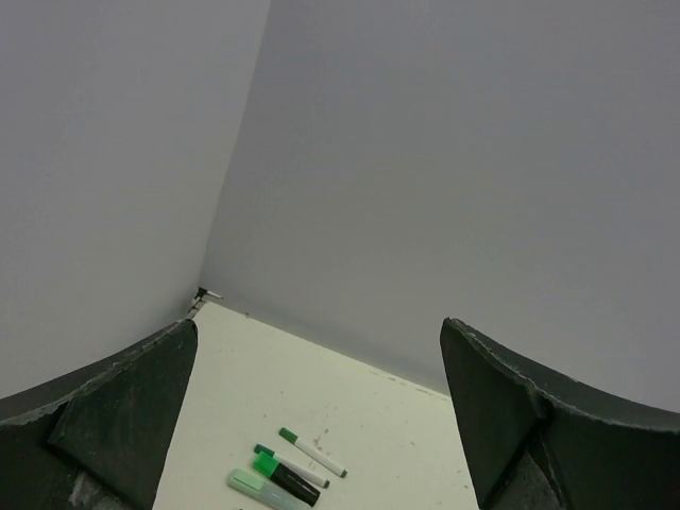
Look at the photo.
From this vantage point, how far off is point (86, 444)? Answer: 8.2 cm, roughly.
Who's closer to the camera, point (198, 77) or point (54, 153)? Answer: Point (54, 153) sits closer.
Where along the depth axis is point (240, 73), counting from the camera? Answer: Around 65.9 cm.
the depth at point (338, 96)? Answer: It's 70.0 cm away.
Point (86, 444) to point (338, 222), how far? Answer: 72.4 cm
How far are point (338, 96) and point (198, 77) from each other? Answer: Close to 24.8 cm.
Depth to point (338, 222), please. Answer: That's 79.8 cm.
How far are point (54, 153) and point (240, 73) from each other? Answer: Looks like 38.3 cm.
